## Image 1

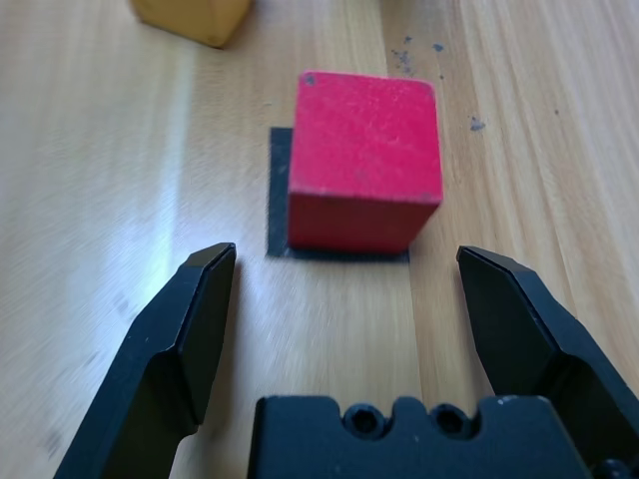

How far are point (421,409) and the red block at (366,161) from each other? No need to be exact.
7 cm
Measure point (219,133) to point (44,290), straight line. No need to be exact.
8 cm
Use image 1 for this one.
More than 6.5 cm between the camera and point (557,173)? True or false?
true
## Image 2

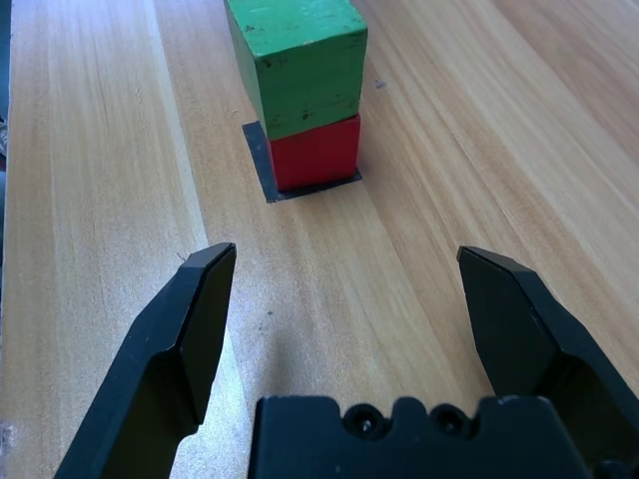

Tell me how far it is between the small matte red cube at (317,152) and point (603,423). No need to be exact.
14 cm
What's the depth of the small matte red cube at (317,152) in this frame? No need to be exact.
18 cm
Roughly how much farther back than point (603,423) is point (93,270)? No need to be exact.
11 cm
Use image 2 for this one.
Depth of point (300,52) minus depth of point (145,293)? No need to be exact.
-4 cm
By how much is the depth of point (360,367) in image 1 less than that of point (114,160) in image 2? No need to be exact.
8 cm
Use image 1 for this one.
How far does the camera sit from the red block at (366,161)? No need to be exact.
11 cm
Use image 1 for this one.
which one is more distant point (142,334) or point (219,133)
point (219,133)
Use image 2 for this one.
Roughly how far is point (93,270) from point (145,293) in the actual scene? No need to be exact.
3 cm
